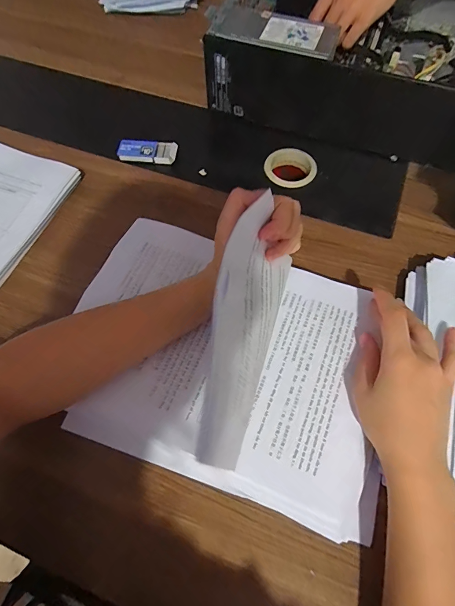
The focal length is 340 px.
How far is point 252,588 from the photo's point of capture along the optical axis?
0.273 meters

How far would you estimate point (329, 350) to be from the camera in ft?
1.061

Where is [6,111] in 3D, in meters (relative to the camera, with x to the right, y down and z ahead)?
(-0.619, -0.536, 0.944)

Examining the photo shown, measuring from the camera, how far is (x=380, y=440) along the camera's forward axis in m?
0.259

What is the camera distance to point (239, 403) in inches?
8.83

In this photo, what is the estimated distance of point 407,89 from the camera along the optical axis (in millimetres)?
418

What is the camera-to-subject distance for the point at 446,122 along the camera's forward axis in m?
0.424

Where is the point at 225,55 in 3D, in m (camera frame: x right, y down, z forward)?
(-0.003, -0.318, 0.434)

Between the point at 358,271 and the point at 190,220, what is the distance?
0.224 meters

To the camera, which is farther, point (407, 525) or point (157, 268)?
point (157, 268)

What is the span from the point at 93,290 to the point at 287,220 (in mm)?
210

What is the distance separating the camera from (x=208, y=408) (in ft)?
0.650

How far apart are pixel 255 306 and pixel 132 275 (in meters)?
0.160

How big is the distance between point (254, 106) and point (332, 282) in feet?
0.931

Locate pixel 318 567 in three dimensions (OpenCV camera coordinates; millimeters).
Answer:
(74, 215, 275)

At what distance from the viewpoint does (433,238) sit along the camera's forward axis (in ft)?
1.355

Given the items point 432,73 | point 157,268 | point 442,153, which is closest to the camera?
point 157,268

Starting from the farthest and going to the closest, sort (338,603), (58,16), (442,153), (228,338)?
(58,16)
(442,153)
(338,603)
(228,338)

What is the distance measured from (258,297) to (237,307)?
0.037 m

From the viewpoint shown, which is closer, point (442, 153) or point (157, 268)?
point (157, 268)

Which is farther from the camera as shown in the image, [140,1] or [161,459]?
[140,1]

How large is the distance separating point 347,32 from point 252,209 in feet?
1.314

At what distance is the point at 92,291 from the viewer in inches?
13.90
